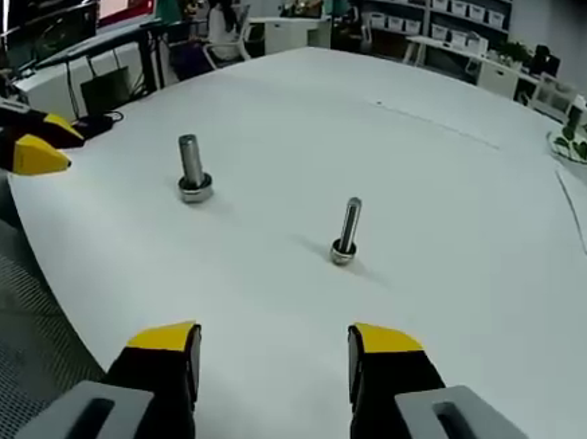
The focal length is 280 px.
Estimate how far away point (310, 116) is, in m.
0.459
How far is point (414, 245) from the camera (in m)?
0.228
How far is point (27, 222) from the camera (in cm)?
27.8
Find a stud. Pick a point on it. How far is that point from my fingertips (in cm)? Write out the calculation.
Where the fingertips would meet: pixel (283, 319), depth ≈ 12.8 cm
Stud: pixel (194, 168), depth ≈ 27.0 cm
Forward = object depth - fingertip depth = 27.0 - 12.8 = 14.2 cm
Right of the fingertips ≈ -7.6 cm
Down from the fingertips ≈ -9.0 cm
Straight-line distance = sqrt(forward^2 + right^2 + down^2) = sqrt(14.2^2 + (-7.6)^2 + (-9.0)^2) = 18.4 cm
